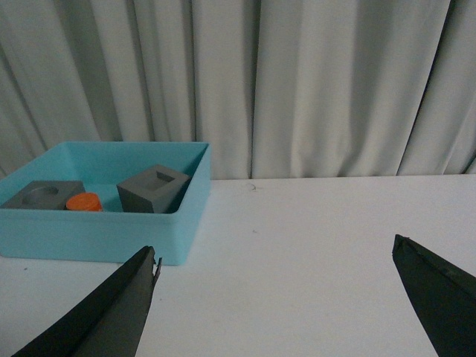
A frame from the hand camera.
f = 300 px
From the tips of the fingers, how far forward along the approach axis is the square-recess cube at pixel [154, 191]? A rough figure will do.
Estimated 32 centimetres.
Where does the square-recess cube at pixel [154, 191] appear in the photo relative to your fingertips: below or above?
The square-recess cube at pixel [154, 191] appears above the fingertips in the photo.
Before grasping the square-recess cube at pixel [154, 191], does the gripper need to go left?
yes
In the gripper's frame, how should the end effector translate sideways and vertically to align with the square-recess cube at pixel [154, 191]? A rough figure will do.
It's 14 centimetres to the left and 18 centimetres down in the gripper's frame.
